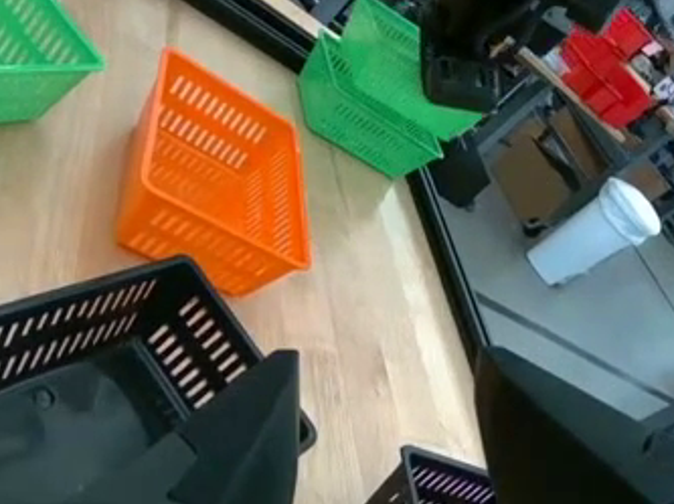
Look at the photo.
Looking at this photo, which direction (right or left) should the gripper shift to line up with the orange basket located at (213, 195)?
(A) left
(B) right
(A) left
Work out the camera-relative left/right, up/down and forward/back move that takes the orange basket located at (213, 195) to the spot where the black basket located at (33, 389) is.
(A) 0.049 m to the right, 0.103 m up and 0.180 m back
(B) 0.049 m to the left, 0.103 m up and 0.180 m back
(C) 0.049 m to the left, 0.103 m down and 0.180 m back
(D) 0.049 m to the right, 0.103 m down and 0.180 m back
(C) 0.049 m to the left, 0.103 m down and 0.180 m back
